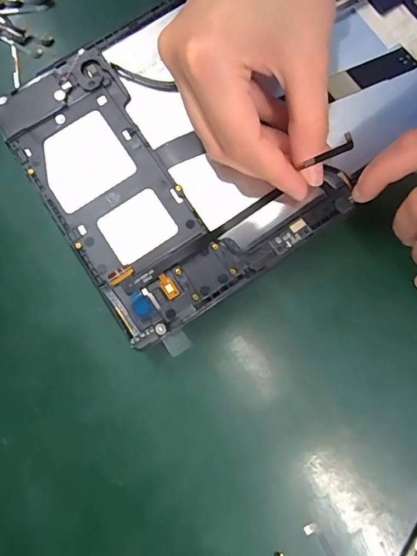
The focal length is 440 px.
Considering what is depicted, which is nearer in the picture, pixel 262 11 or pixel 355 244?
pixel 262 11

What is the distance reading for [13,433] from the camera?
235 mm

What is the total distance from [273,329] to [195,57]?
13.8 centimetres

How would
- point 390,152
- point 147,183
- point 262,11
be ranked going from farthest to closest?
point 147,183
point 390,152
point 262,11

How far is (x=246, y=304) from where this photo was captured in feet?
0.743

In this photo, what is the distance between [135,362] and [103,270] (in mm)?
54

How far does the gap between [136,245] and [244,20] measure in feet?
0.371

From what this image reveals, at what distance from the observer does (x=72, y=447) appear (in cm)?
23.4

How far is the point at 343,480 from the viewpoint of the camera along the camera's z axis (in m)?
0.226

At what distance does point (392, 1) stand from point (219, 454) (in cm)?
25.7

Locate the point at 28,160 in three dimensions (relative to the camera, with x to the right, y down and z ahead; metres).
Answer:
(-0.094, -0.062, 0.223)

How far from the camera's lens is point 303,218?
0.215 m

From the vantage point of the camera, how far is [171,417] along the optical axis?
9.11 inches

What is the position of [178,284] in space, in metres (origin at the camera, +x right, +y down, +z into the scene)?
(-0.014, 0.002, 0.212)

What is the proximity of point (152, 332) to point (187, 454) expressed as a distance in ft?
0.218

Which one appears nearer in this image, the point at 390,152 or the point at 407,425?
the point at 390,152

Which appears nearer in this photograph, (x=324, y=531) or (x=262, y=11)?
(x=262, y=11)

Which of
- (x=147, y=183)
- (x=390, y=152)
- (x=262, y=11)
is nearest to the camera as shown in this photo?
(x=262, y=11)

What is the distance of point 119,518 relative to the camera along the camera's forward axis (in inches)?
8.88

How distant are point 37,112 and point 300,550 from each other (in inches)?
9.95

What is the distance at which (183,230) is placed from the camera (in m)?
0.217

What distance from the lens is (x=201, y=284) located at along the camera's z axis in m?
0.213

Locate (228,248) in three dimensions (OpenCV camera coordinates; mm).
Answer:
(10, -16, 216)
